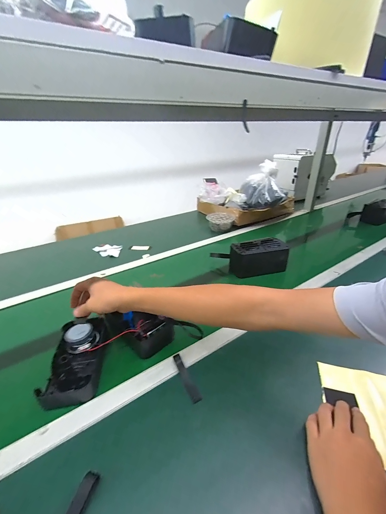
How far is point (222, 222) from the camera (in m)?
1.08
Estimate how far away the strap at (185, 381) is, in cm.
42.6
